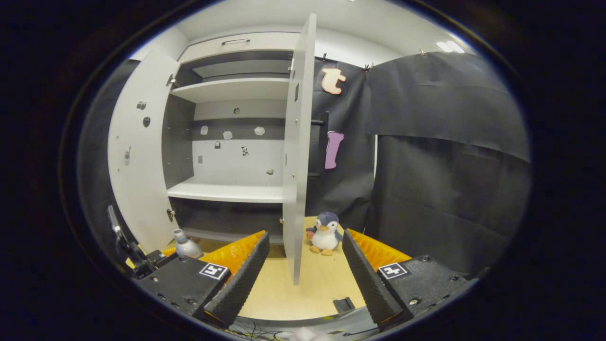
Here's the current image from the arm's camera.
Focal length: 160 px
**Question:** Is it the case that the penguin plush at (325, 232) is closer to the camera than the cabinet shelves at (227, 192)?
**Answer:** no

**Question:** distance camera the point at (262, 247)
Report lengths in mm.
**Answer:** 121

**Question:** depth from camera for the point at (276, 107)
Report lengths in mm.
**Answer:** 619

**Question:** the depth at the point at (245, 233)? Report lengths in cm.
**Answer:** 56.7

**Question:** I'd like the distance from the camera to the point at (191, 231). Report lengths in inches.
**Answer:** 19.1

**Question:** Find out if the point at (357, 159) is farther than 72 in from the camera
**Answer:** no

